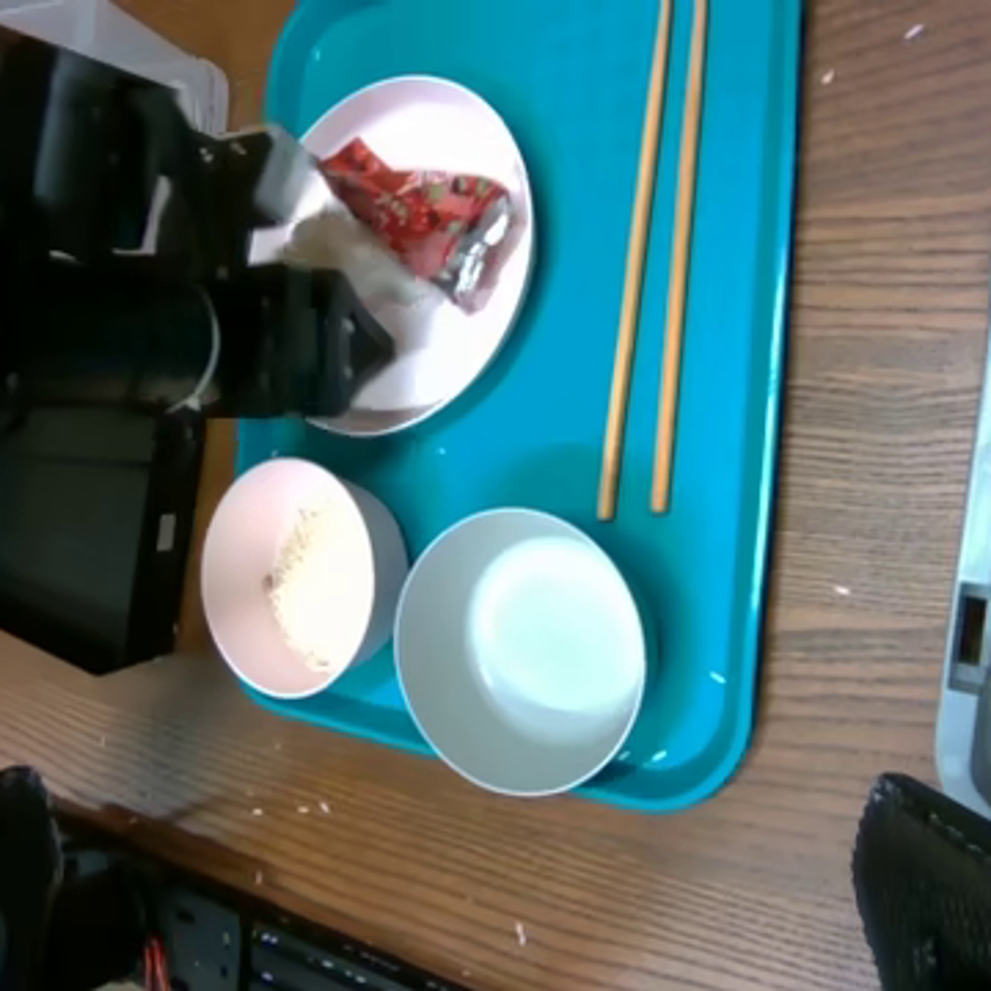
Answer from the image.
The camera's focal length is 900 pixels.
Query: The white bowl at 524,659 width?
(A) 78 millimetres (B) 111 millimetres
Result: B
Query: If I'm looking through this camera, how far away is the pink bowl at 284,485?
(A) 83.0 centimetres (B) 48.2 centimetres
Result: B
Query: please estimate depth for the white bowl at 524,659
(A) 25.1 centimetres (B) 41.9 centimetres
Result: B
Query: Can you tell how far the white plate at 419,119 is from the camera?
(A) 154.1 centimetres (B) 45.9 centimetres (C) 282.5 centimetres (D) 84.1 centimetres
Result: B
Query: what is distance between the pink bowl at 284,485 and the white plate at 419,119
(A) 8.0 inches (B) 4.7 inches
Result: A
